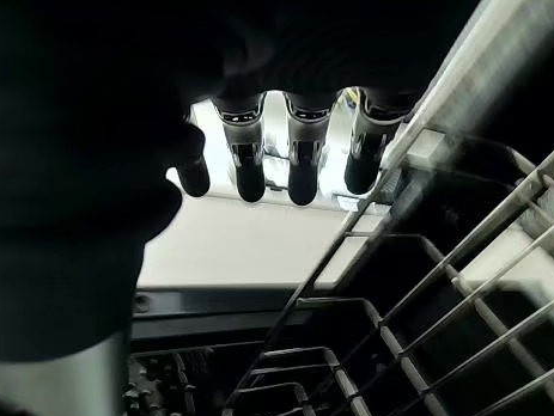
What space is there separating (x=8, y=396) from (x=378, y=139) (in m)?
0.131

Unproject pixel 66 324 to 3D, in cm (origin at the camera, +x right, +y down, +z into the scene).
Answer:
(-3.9, 2.1, 6.7)

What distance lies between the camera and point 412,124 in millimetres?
200

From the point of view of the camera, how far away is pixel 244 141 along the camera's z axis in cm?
14.9

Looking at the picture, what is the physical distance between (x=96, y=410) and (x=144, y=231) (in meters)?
0.058

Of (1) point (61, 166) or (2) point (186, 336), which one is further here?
(2) point (186, 336)

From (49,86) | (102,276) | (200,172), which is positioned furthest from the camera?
(200,172)

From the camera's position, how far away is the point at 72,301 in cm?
6.4

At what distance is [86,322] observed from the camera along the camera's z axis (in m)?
0.068

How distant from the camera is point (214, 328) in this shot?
23.0 centimetres

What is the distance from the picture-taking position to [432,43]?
0.066 metres

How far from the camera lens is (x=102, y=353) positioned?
80 millimetres

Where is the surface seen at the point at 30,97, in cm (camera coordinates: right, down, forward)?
(-2.7, -1.2, 4.2)

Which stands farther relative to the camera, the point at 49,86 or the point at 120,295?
the point at 120,295

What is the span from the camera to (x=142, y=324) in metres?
0.212

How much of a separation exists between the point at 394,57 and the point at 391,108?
44 mm

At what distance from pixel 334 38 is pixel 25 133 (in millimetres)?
47

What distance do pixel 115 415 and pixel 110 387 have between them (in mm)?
15

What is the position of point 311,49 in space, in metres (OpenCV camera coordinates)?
(0.006, -0.026, 0.066)

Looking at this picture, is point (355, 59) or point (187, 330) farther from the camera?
point (187, 330)

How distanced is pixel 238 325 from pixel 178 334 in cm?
4.0

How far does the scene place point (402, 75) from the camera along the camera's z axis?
7.1 centimetres

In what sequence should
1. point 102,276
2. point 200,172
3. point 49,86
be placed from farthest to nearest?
point 200,172
point 102,276
point 49,86
